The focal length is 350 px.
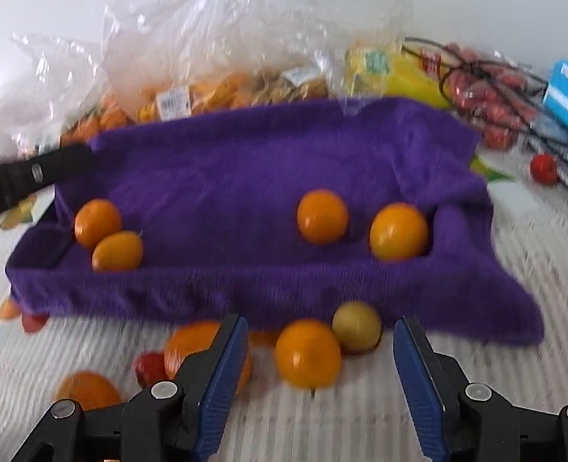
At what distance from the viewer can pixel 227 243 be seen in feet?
0.793

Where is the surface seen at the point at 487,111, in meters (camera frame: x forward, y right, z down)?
(0.275, 0.187, -0.113)

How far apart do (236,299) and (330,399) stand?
70mm

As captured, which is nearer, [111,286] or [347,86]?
[111,286]

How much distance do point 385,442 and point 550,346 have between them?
4.14 inches

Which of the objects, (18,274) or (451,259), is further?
(18,274)

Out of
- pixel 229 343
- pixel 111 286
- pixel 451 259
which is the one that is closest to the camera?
pixel 229 343

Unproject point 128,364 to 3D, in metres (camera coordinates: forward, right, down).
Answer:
(0.189, -0.096, 0.080)

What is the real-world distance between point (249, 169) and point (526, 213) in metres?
0.230

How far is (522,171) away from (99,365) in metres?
0.355

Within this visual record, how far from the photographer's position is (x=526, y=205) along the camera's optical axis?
0.708 ft

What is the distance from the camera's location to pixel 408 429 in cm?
13.7

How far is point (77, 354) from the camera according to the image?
0.651 feet

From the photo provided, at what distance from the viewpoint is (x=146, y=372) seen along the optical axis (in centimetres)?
16.2

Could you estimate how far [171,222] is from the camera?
0.271m

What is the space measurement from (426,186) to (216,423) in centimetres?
18.5

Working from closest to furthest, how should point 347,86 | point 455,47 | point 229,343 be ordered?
point 229,343 → point 347,86 → point 455,47

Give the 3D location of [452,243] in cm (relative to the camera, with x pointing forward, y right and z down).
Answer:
(16.4, 8.5, 0.6)

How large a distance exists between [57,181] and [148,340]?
4.39 inches

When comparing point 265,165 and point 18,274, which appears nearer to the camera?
point 18,274

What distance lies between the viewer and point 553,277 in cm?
17.2

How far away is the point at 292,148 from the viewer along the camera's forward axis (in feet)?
1.040

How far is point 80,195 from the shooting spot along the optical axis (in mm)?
297
